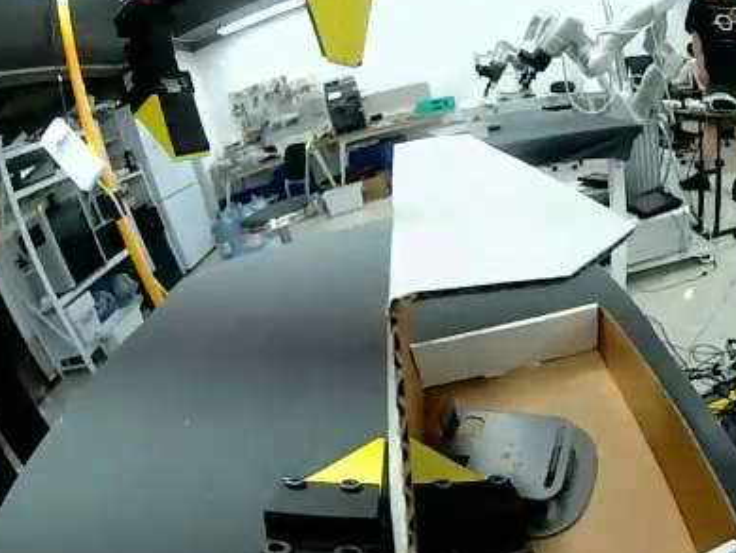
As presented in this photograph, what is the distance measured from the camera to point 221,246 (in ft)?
12.973

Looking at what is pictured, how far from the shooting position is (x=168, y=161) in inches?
152.65

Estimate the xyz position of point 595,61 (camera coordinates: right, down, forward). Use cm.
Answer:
(77.7, -77.6, 108.8)

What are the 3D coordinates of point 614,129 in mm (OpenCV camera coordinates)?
(837, -526, 1123)

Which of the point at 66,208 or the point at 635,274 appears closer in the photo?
the point at 635,274

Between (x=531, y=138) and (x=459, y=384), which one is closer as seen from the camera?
(x=459, y=384)

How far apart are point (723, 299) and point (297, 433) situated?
184.9 cm

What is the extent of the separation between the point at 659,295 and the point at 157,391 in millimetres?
1819

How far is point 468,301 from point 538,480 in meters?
0.227

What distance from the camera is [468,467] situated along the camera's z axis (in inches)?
7.14

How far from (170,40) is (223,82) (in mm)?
5392

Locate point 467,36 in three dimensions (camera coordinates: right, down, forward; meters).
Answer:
(1.107, -2.855, 4.000)

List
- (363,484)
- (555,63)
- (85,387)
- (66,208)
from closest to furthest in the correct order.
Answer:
(363,484) < (85,387) < (66,208) < (555,63)

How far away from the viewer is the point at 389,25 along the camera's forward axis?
405.7 cm

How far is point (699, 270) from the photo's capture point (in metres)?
1.443

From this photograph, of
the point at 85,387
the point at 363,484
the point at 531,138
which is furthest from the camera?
the point at 531,138

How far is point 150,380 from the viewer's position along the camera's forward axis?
1.376 feet

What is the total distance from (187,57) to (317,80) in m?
1.849

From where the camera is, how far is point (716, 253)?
59.24 inches

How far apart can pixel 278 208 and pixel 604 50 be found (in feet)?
4.896

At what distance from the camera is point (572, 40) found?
1089mm

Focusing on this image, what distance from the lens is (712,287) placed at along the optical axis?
131.1 centimetres
